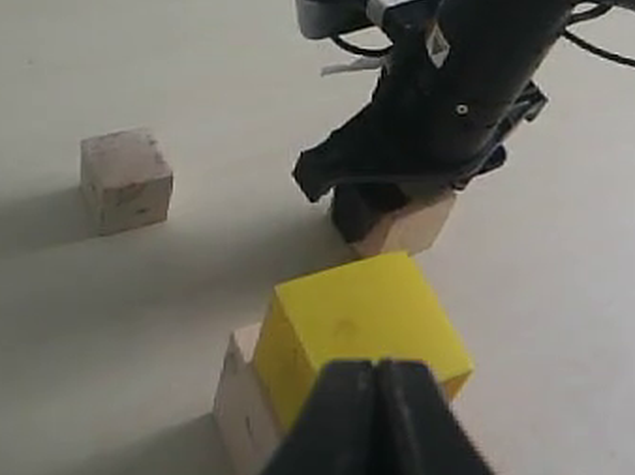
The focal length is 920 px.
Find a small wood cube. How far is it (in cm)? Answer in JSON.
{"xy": [124, 169], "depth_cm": 50.5}
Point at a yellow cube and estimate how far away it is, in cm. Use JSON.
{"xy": [374, 310], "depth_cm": 36.4}
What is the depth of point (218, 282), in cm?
52.2
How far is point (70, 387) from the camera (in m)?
0.46
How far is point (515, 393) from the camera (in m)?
0.52
